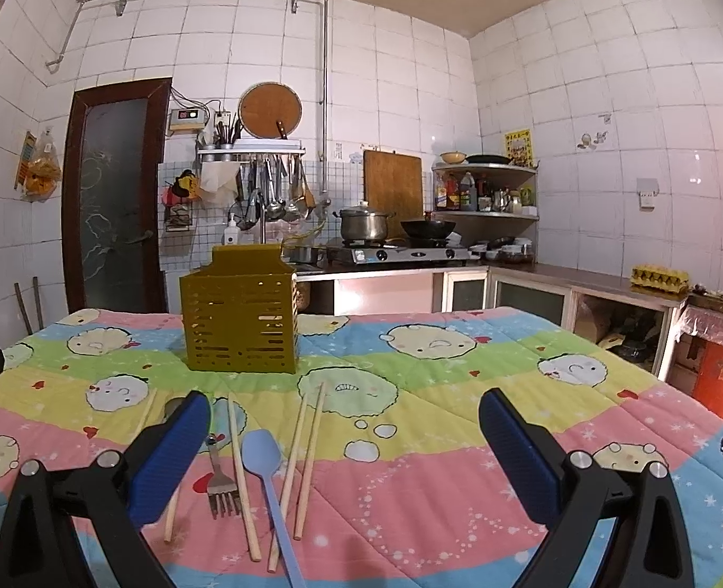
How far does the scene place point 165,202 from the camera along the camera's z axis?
4.670 ft

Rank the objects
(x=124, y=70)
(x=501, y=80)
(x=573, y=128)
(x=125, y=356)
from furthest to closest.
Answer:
(x=501, y=80) → (x=573, y=128) → (x=124, y=70) → (x=125, y=356)

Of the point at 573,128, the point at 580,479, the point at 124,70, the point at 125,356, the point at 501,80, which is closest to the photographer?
the point at 580,479

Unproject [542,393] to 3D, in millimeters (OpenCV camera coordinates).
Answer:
(202, 109, 310)

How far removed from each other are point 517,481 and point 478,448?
0.628 feet

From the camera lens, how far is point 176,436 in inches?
2.99

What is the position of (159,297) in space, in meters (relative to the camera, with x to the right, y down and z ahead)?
(-1.090, 0.017, 1.529)

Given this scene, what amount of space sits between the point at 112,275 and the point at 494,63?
3042 mm

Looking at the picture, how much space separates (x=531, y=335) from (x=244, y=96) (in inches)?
71.48

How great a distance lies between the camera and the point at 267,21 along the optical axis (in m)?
1.452

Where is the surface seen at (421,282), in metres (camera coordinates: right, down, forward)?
(0.296, -0.058, 1.597)

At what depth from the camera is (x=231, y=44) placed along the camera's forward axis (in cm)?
140.3

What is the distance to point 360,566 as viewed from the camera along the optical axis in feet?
0.449

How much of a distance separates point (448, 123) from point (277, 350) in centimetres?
232.6

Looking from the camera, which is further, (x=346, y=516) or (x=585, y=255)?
(x=585, y=255)

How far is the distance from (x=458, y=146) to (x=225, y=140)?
1.646m

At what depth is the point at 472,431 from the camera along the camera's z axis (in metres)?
0.266

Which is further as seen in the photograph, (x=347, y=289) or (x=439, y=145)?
(x=439, y=145)

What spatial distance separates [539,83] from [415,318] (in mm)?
2168

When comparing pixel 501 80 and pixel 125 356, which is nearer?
pixel 125 356

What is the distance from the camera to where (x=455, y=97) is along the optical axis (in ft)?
7.002

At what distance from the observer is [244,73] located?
1.485 metres

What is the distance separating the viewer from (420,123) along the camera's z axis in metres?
2.034
